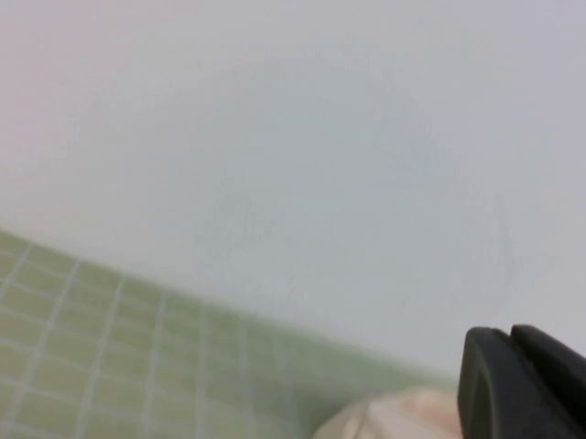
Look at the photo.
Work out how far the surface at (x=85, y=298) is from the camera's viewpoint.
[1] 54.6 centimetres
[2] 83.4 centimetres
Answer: 1
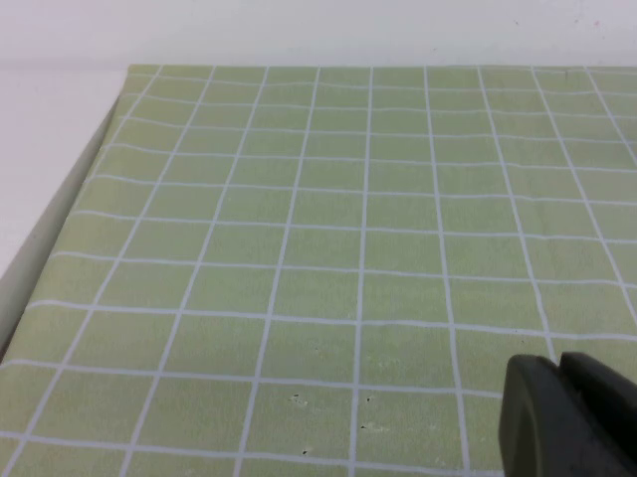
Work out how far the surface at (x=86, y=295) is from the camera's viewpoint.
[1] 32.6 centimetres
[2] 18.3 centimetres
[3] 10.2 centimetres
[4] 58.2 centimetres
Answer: 1
